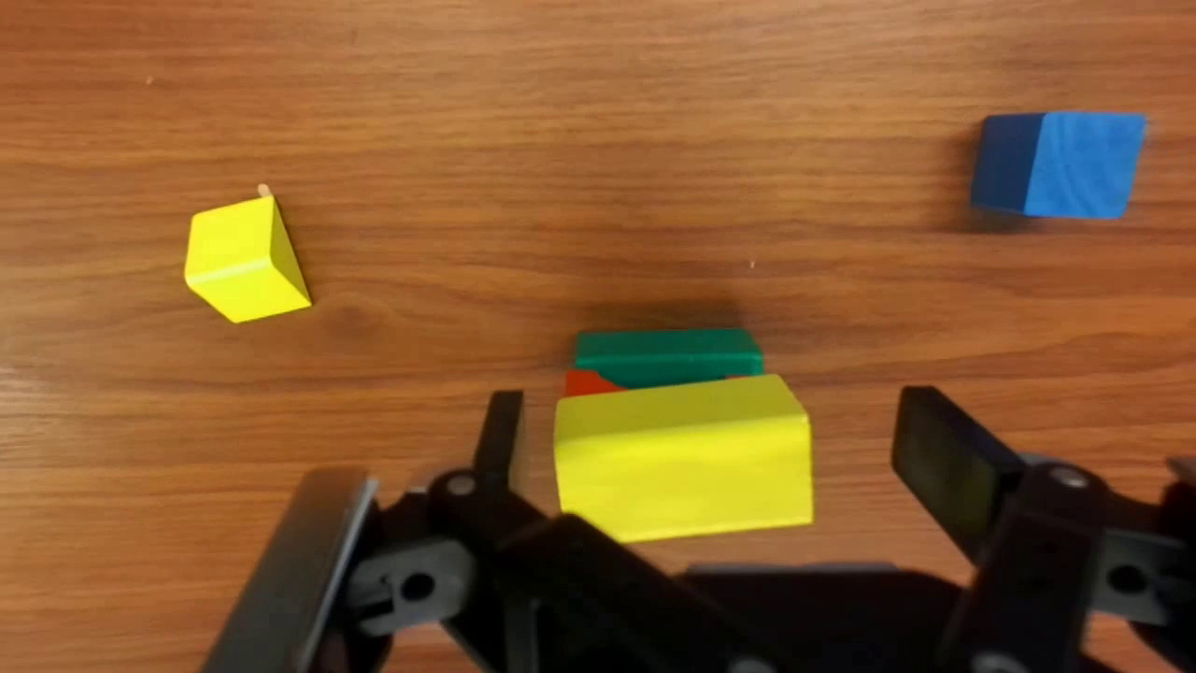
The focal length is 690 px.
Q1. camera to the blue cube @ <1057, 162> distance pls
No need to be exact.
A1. approx. 197 mm

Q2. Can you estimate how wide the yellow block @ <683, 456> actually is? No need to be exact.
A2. approx. 39 mm

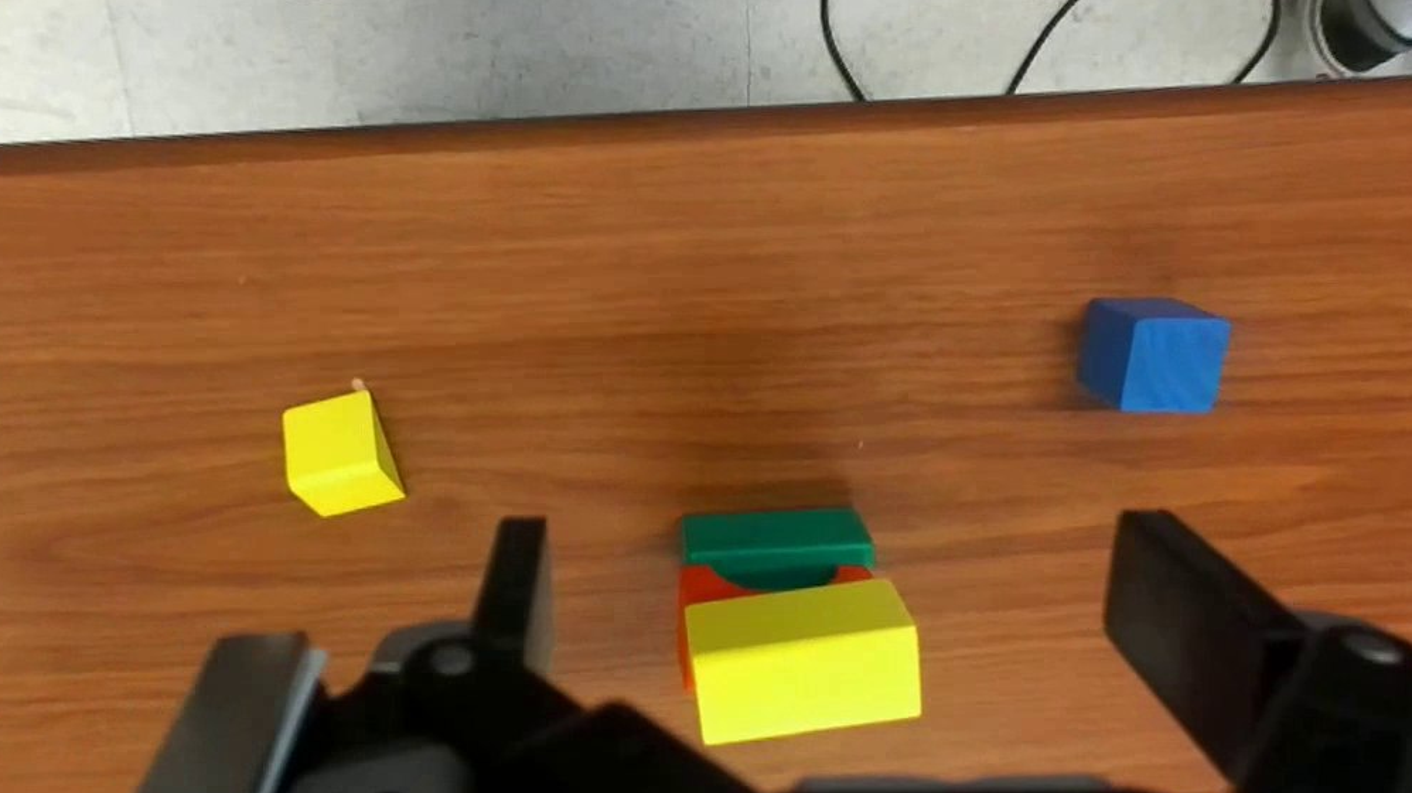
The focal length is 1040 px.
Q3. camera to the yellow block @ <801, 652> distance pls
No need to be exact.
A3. approx. 280 mm

